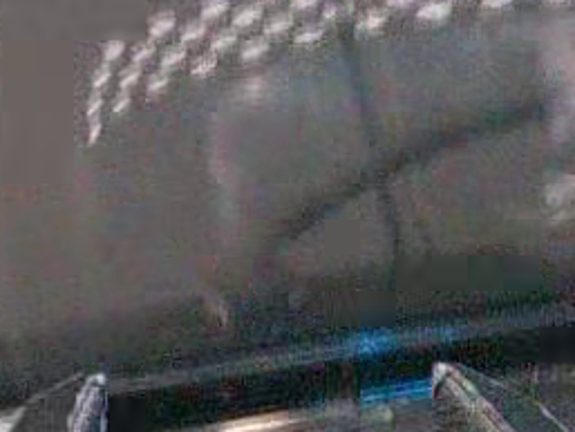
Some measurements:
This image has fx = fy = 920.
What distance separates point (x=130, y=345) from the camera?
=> 37.4 cm
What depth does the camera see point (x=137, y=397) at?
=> 36.4 cm
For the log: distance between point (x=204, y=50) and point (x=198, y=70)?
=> 0.8 cm
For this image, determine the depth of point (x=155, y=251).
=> 36.9 cm
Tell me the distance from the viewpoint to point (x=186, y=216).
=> 36.8 cm
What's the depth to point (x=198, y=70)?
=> 35.6 cm
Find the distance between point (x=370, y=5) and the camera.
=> 36.2 cm
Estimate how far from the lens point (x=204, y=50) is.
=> 35.5 cm
